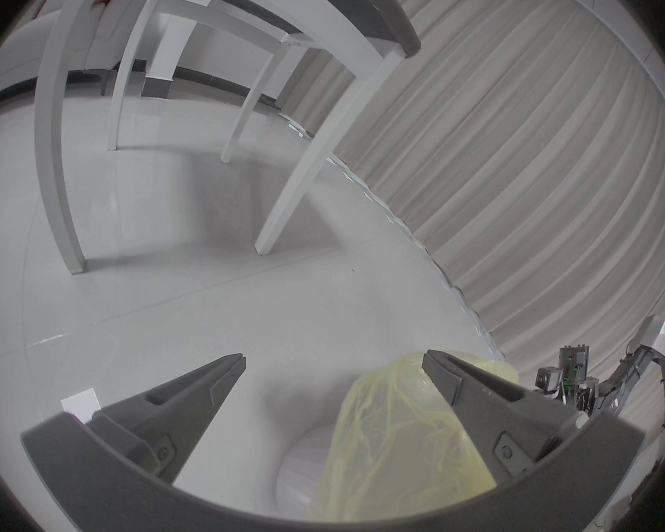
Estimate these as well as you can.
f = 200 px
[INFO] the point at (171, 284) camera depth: 9.5 inches
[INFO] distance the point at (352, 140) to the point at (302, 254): 47.8 inches
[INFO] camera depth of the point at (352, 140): 50.2 inches
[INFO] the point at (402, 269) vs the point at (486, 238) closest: the point at (402, 269)
